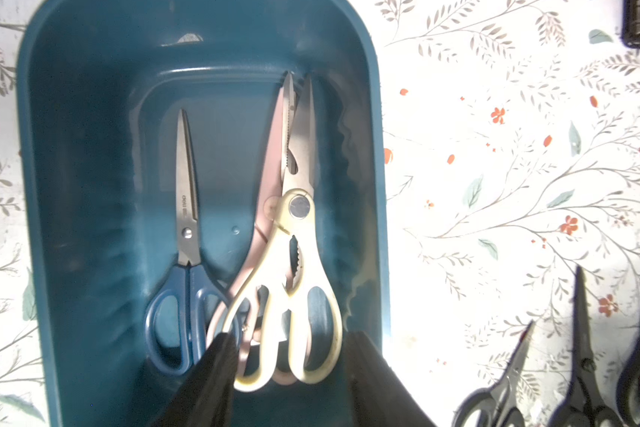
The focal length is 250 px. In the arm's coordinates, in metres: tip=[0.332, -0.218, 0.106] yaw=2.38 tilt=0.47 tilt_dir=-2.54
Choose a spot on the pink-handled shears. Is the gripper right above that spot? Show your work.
Pink-handled shears: at (270, 160)
Going straight down, the gripper lands at: (276, 282)
Offset right in the picture ≈ -0.003 m
Offset up in the picture ≈ 0.077 m
Picture right, in the arm's axes = (cos(yaw), sin(yaw)) = (cos(2.38), sin(2.38)) = (-0.724, 0.690)
Picture up, in the arm's axes = (-sin(yaw), cos(yaw)) = (-0.690, -0.724)
Move = offset right * picture right + offset up * picture up = -0.003 * (-0.724, 0.690) + 0.077 * (-0.690, -0.724) = (-0.051, -0.058) m
Target = tip + move = (0.332, -0.218) + (-0.051, -0.058) = (0.281, -0.276) m
Length of the move = sqrt((-0.051)^2 + (-0.058)^2) = 0.077 m
Lined up (within 0.02 m)? 0.077 >= 0.02, so no
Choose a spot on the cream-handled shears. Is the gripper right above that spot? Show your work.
Cream-handled shears: at (296, 258)
Going straight down, the gripper lands at: (276, 282)
Offset right in the picture ≈ 0.014 m
Offset up in the picture ≈ 0.012 m
Picture right, in the arm's axes = (cos(yaw), sin(yaw)) = (cos(2.38), sin(2.38)) = (-0.724, 0.690)
Picture up, in the arm's axes = (-sin(yaw), cos(yaw)) = (-0.690, -0.724)
Move = offset right * picture right + offset up * picture up = 0.014 * (-0.724, 0.690) + 0.012 * (-0.690, -0.724) = (-0.018, 0.001) m
Target = tip + move = (0.332, -0.218) + (-0.018, 0.001) = (0.314, -0.217) m
Length of the move = sqrt((-0.018)^2 + 0.001^2) = 0.018 m
Lined up (within 0.02 m)? 0.018 < 0.02, so yes
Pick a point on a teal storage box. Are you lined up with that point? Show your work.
Teal storage box: at (84, 172)
Going straight down, the gripper lands at: (276, 282)
Offset right in the picture ≈ -0.105 m
Offset up in the picture ≈ 0.065 m
Picture right, in the arm's axes = (cos(yaw), sin(yaw)) = (cos(2.38), sin(2.38)) = (-0.724, 0.690)
Picture up, in the arm's axes = (-sin(yaw), cos(yaw)) = (-0.690, -0.724)
Move = offset right * picture right + offset up * picture up = -0.105 * (-0.724, 0.690) + 0.065 * (-0.690, -0.724) = (0.031, -0.120) m
Target = tip + move = (0.332, -0.218) + (0.031, -0.120) = (0.363, -0.338) m
Length of the move = sqrt(0.031^2 + (-0.120)^2) = 0.124 m
Lined up (within 0.02 m)? 0.124 >= 0.02, so no
